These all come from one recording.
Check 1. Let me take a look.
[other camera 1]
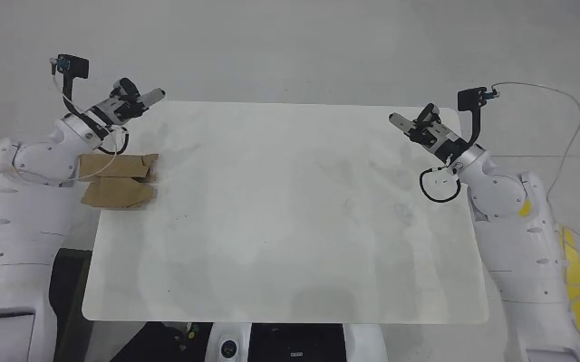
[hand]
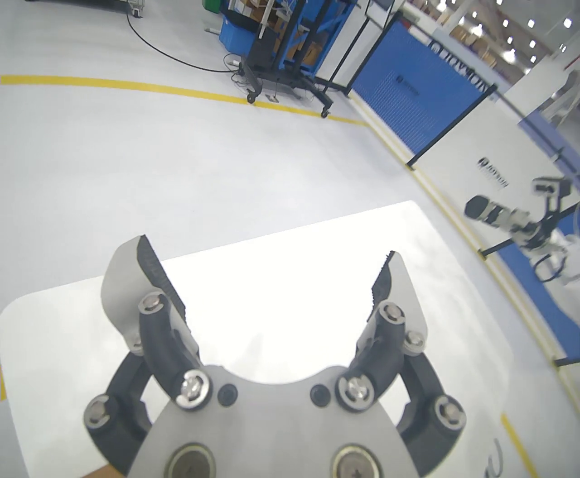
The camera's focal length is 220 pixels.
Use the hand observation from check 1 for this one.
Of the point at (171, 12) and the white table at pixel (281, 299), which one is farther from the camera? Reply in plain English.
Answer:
The farther one is the point at (171, 12).
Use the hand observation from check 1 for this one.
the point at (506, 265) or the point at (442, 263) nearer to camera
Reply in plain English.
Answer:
The point at (442, 263) is the nearer one.
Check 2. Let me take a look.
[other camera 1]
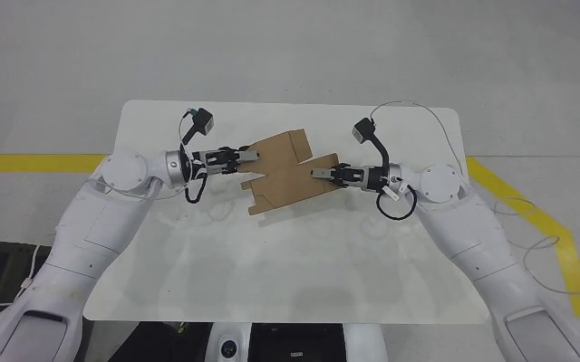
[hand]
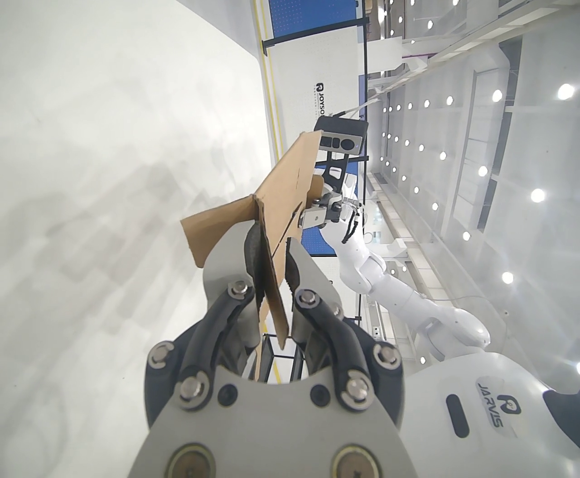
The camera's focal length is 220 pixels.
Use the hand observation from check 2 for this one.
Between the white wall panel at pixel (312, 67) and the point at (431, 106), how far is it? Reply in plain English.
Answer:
The distance is about 4121 millimetres.
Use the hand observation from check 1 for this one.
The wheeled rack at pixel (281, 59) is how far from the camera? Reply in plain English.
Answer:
Maybe 2030 millimetres.
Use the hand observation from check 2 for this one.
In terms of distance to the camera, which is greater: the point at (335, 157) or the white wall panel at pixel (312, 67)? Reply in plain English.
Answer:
The farther one is the white wall panel at pixel (312, 67).
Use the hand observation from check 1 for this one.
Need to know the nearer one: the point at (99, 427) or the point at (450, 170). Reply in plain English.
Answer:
The closer one is the point at (99, 427).
